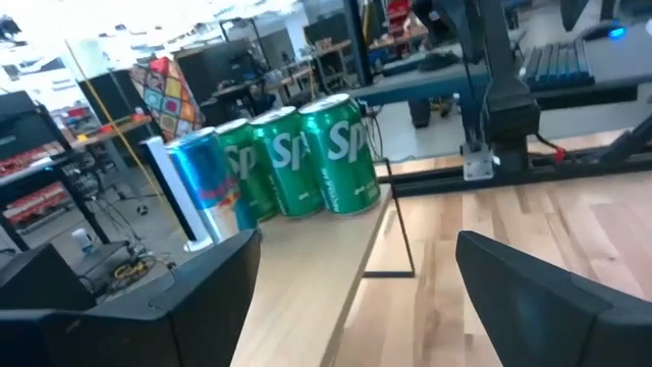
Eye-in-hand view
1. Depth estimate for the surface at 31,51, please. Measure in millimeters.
3976 millimeters
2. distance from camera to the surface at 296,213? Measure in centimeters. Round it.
39 centimeters
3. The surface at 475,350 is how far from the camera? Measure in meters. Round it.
0.34 meters
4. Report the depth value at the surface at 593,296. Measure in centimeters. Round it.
6 centimeters
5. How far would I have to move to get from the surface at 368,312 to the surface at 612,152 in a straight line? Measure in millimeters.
462 millimeters
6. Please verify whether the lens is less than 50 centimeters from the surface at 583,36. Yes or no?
No
